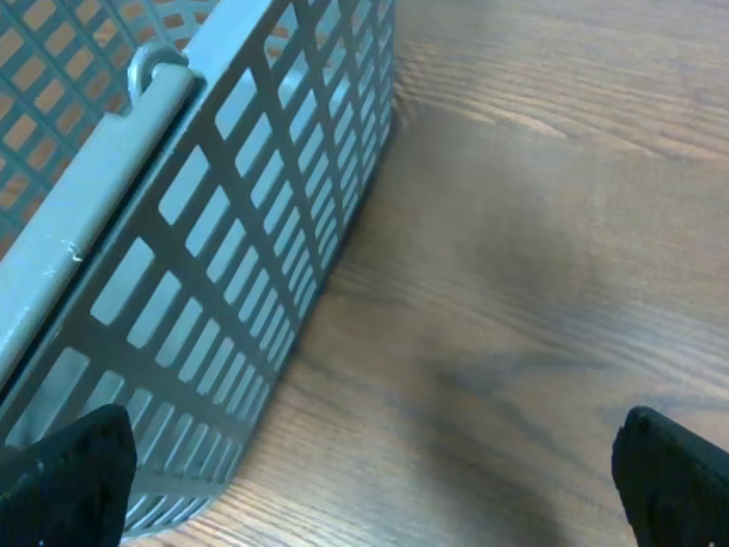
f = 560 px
<question>Can you confirm the basket at (80, 242) lies to the right of the end effector? Answer yes or no.</question>
<answer>no</answer>
<question>Please estimate how far the basket at (80, 242) lies ahead of the gripper tips along its pointing axis. [centimetres]</question>
<answer>about 3.5 cm</answer>
